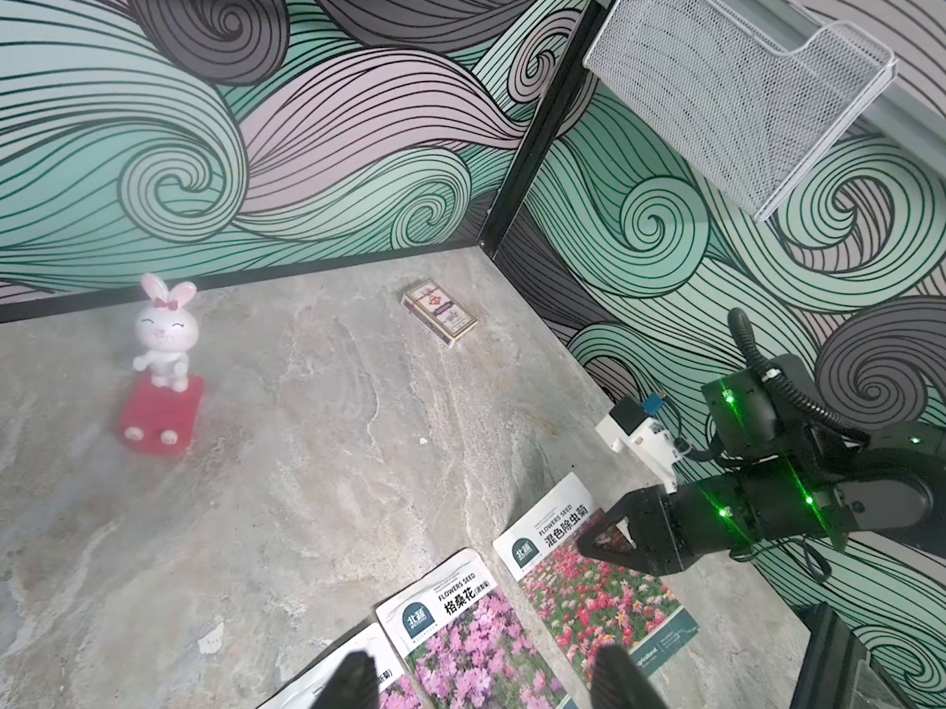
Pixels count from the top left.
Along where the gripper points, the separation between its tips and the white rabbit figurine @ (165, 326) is 27.7 centimetres.
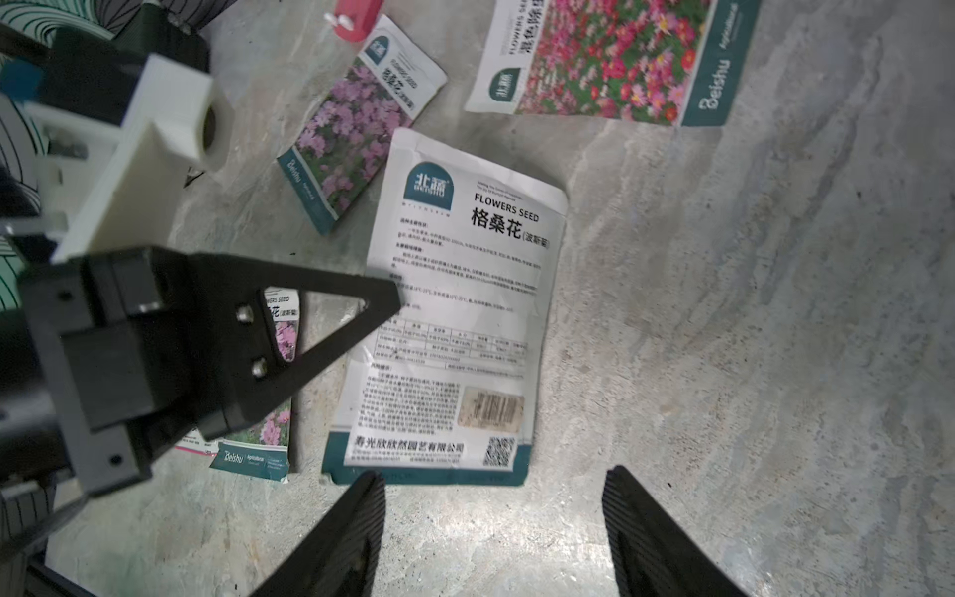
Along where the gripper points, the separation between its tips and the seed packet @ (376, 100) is 28.2 centimetres.
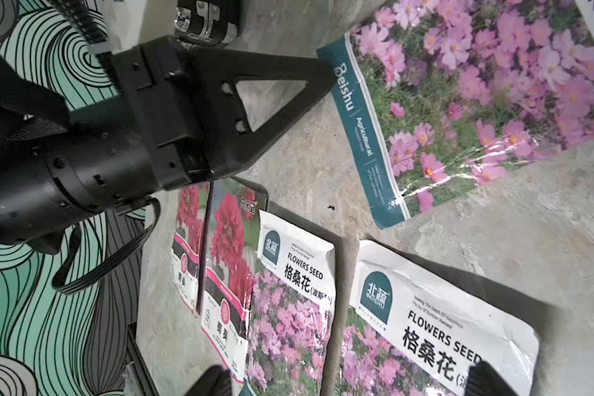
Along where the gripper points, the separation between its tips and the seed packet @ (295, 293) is 13.9 centimetres.
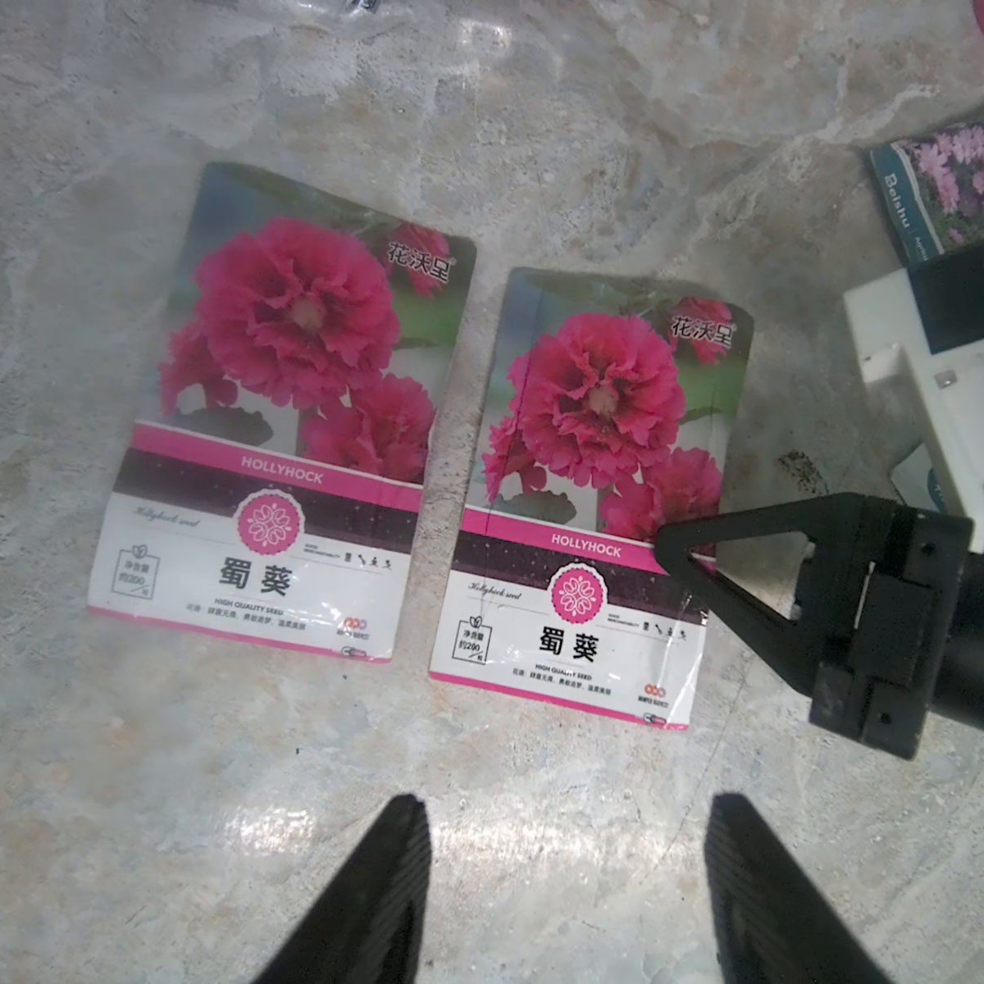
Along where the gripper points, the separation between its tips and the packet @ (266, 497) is 13.7 centimetres.
